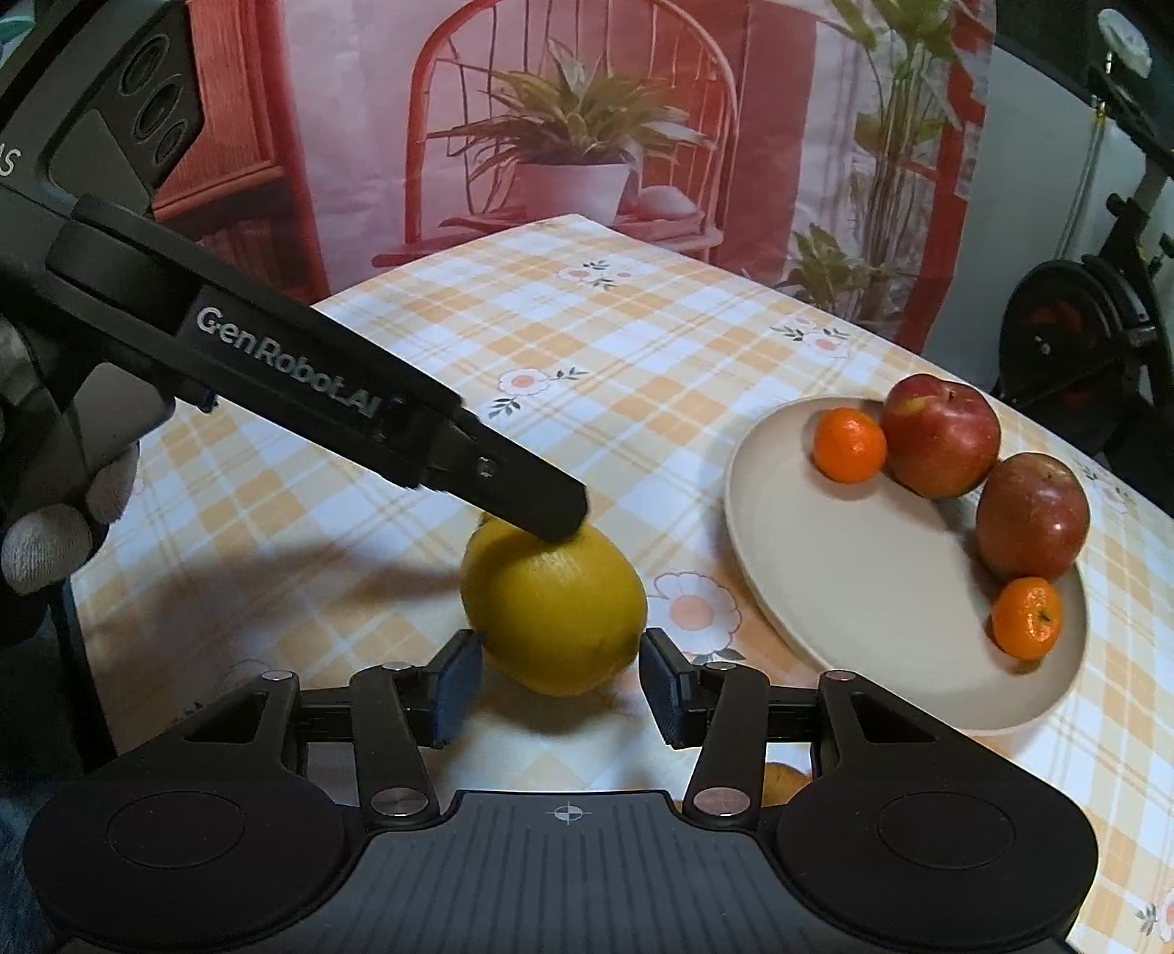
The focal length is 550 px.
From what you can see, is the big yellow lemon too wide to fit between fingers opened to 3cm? yep
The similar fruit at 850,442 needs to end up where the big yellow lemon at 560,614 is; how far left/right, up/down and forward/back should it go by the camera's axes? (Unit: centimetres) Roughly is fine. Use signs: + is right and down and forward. [-14, 6, -11]
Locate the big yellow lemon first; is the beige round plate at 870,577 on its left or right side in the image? right
